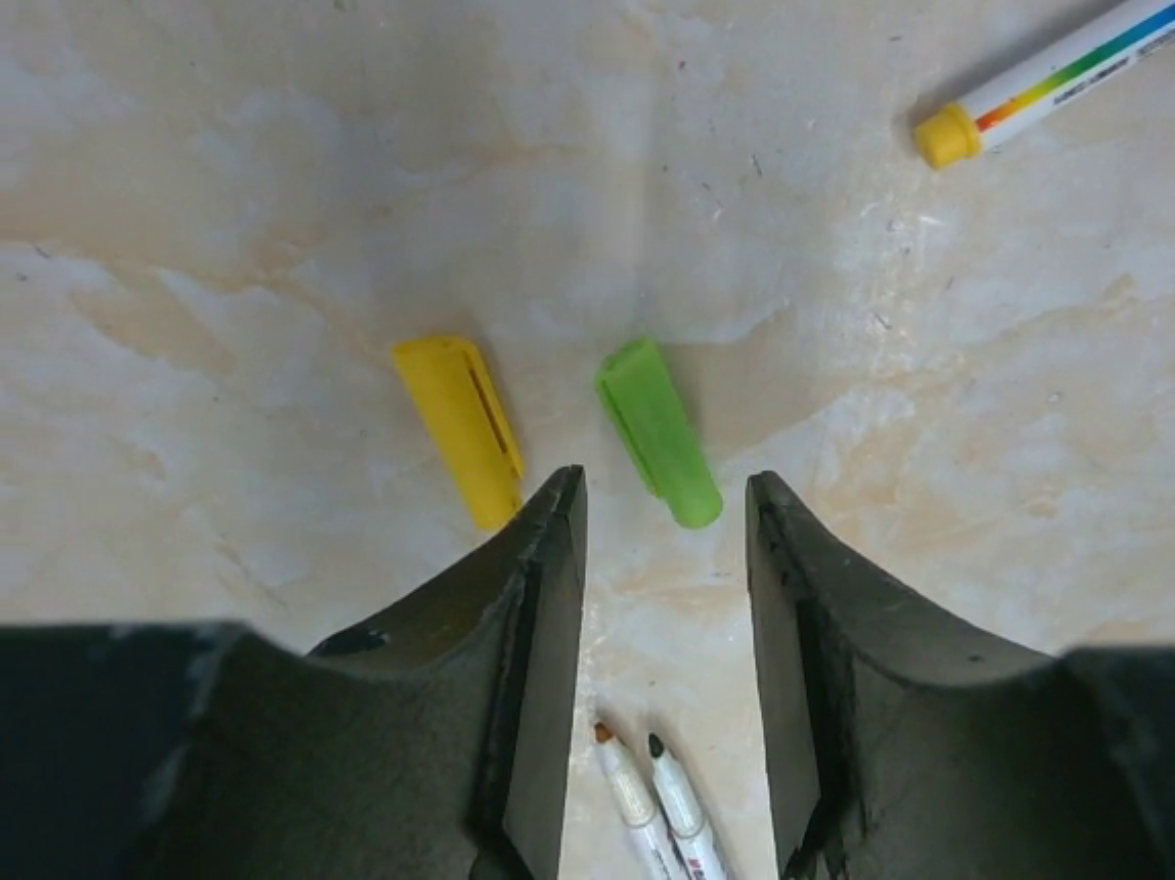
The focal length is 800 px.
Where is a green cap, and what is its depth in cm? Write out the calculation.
Location: (635, 383)
Edge pixels: (629, 451), (689, 424)
Size in the image = √((689 - 629)² + (451 - 424)²) = 66 px
True size ≈ 1.3 cm
Distance from the camera = focal length · true size / size in the image = 800 · 1.3 / 66 = 15.8 cm
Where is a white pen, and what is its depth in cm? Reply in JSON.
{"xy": [692, 833], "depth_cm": 21.1}
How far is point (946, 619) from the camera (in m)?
0.083
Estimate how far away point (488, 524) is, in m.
0.164
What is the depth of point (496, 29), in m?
0.133
